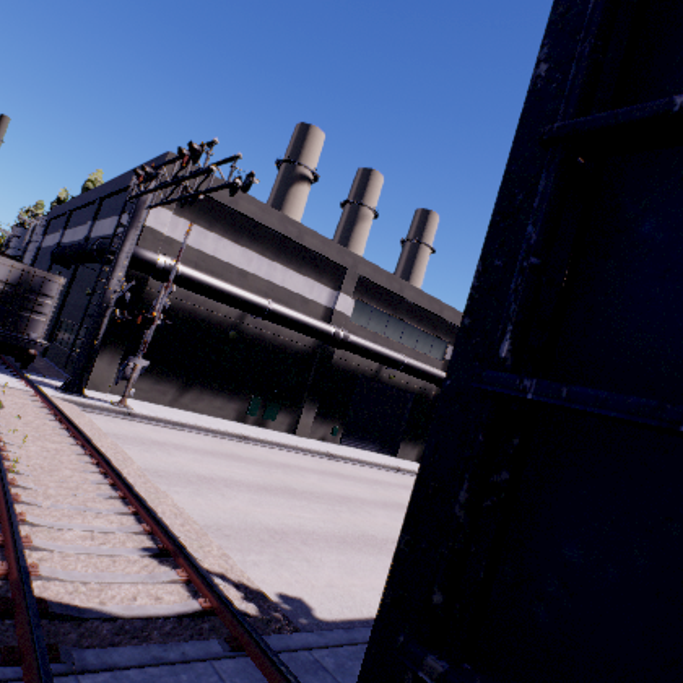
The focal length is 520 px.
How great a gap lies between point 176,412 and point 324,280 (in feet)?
35.5

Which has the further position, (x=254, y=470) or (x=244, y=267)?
(x=244, y=267)

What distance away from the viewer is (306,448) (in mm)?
25016

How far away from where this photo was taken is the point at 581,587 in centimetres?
91

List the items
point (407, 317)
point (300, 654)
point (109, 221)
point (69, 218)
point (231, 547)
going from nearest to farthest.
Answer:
point (300, 654)
point (231, 547)
point (109, 221)
point (407, 317)
point (69, 218)

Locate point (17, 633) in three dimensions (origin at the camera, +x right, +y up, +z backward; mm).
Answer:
(-2920, -2639, -4804)

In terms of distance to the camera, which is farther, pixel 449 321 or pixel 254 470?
pixel 449 321

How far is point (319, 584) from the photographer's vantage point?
349 inches

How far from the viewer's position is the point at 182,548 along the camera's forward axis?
24.7 feet

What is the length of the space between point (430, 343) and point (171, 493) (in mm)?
25787

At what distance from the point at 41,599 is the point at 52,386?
17.2 metres

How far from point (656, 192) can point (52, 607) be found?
637 cm

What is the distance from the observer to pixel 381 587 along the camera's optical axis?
958 centimetres

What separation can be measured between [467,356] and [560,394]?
16.0 inches

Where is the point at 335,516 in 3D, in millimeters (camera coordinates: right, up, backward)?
(-140, -4771, -14136)

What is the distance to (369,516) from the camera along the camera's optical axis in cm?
1541

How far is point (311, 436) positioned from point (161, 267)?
42.2 ft

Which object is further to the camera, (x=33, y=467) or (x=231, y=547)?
(x=33, y=467)

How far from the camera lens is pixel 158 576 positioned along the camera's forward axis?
6883 mm

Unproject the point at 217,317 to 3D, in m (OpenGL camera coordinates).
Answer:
(-6.06, 1.13, -25.81)

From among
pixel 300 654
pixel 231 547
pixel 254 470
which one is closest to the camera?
pixel 300 654

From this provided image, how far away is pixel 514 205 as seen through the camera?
4.17ft

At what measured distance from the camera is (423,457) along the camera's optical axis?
125cm
